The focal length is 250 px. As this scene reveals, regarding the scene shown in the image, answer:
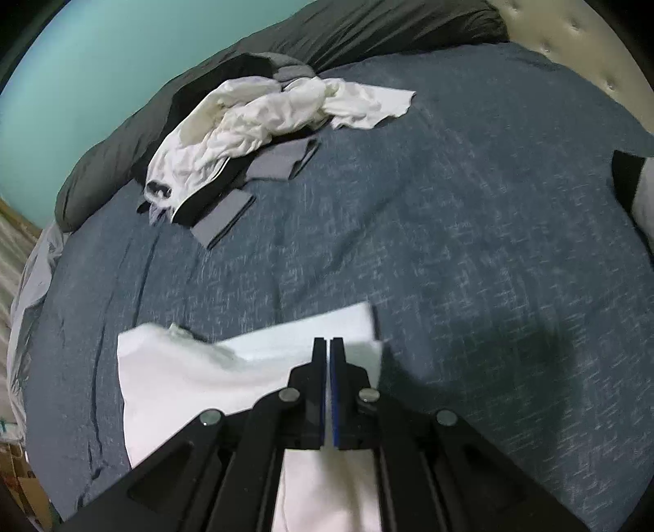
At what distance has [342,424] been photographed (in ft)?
0.235

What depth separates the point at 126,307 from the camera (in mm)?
263

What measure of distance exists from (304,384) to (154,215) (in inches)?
15.91

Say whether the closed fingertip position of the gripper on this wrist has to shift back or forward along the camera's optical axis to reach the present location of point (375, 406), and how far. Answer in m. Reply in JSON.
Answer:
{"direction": "back", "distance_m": 0.054}

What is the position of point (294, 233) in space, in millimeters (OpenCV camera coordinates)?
(-26, -40, 211)

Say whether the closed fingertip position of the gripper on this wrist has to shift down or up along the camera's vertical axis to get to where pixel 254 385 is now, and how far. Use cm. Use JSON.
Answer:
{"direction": "down", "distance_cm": 2.6}

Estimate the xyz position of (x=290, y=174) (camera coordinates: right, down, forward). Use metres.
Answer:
(-0.038, -0.115, 0.255)

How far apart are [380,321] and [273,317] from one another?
77mm

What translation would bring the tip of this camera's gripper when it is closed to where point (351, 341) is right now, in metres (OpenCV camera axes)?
(0.014, 0.000, 0.015)

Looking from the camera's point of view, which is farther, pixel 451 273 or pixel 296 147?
pixel 296 147

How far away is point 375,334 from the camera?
5.76 inches

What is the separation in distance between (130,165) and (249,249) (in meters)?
0.681

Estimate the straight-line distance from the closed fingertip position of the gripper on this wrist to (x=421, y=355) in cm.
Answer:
5.4

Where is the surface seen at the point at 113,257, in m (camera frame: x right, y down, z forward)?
(-0.418, -0.045, 0.364)

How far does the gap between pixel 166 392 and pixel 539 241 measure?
0.299 m

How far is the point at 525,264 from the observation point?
0.414 feet

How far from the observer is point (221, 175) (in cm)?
27.5

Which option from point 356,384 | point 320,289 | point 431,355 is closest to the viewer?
point 356,384

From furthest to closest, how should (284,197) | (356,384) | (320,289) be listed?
(284,197) → (320,289) → (356,384)

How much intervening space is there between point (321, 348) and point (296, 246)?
0.108 metres

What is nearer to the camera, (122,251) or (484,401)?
(484,401)

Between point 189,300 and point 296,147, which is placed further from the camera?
point 296,147

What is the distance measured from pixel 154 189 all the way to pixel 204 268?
0.731 ft

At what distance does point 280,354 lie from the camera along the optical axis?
154 mm

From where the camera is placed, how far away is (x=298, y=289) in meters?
0.183

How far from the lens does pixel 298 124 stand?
0.280m

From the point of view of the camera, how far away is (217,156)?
27.1 centimetres
